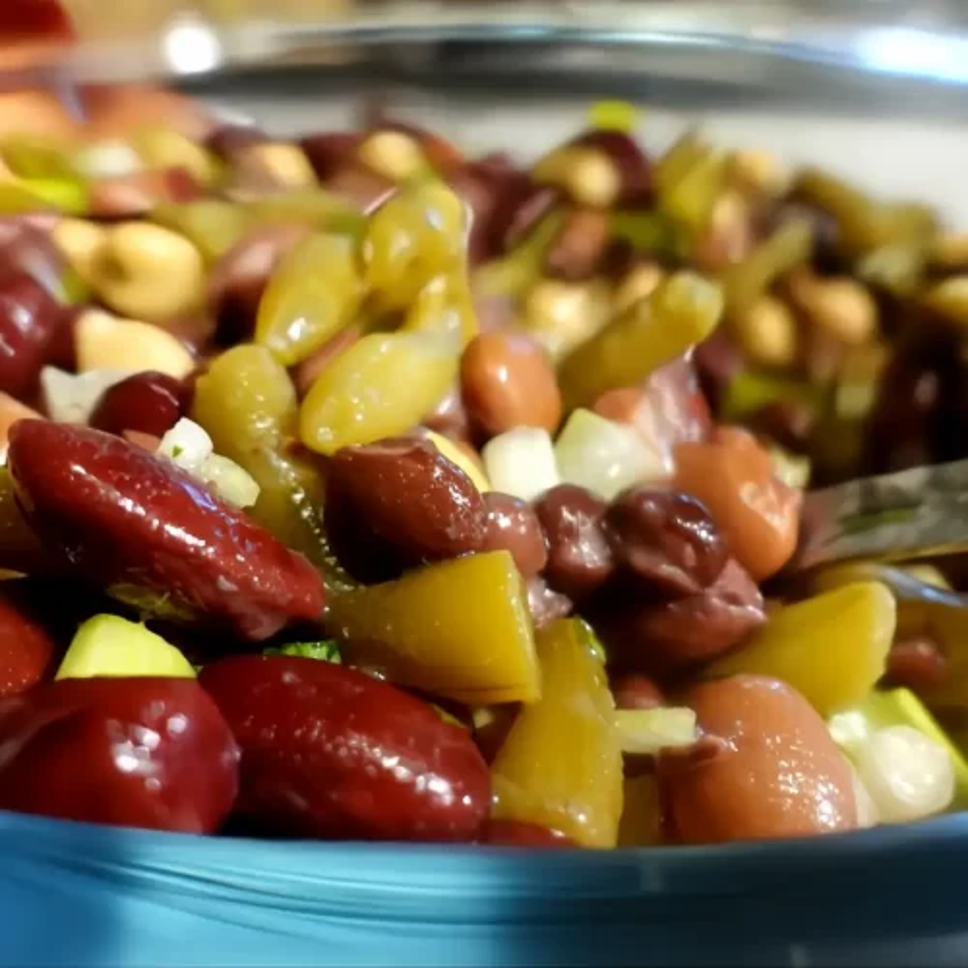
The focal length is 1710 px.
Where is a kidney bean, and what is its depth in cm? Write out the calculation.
Location: (347, 754)
Edges: (200, 680), (486, 812)
Apparent size = √((486 - 200)² + (812 - 680)²) = 315 px
Physical size ≈ 1.5 cm
Depth = focal length × physical size / apparent size = 1710 × 1.5 / 315 = 8.1 cm
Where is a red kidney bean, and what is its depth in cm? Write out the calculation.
Location: (155, 533)
Edges: (12, 452), (314, 618)
Apparent size = √((314 - 12)² + (618 - 452)²) = 345 px
Physical size ≈ 1.7 cm
Depth = focal length × physical size / apparent size = 1710 × 1.7 / 345 = 8.4 cm
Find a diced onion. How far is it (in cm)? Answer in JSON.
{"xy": [605, 455], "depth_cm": 11.8}
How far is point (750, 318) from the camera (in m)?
0.135
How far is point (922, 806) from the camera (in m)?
0.102
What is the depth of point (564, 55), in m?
0.147
